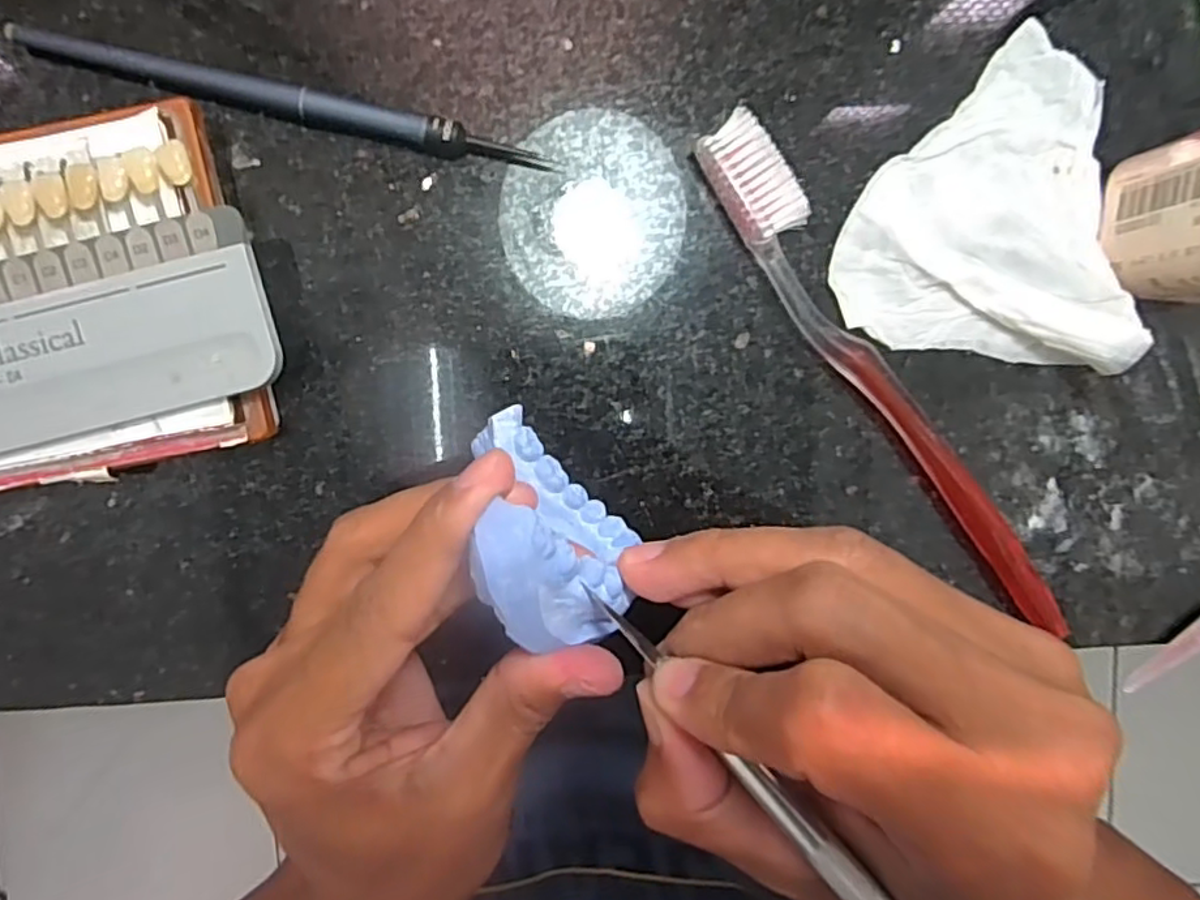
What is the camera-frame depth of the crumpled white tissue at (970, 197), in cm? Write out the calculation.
Edge pixels: (1028, 21), (1028, 365)
Physical size parallel to the image plane ≈ 10.0 cm
Size in pixels = 365 − 21 = 344 px
Focal length ≈ 740 px
Distance from the camera = focal length × physical size ÷ size in pixels = 740 × 10.0 ÷ 344 = 21.5 cm
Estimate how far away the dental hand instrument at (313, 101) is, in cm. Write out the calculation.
Edge pixels: (7, 38), (556, 163)
Physical size parallel to the image plane ≈ 16.3 cm
Size in pixels = √((556 − 7)² + (163 − 38)²) = 563 px
Distance from the camera = focal length × physical size ÷ size in pixels = 740 × 16.3 ÷ 563 = 21.4 cm
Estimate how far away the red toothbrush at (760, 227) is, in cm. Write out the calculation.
Edge pixels: (730, 112), (1049, 634)
Physical size parallel to the image plane ≈ 18.7 cm
Size in pixels = √((1049 − 730)² + (634 − 112)²) = 612 px
Distance from the camera = focal length × physical size ÷ size in pixels = 740 × 18.7 ÷ 612 = 22.6 cm
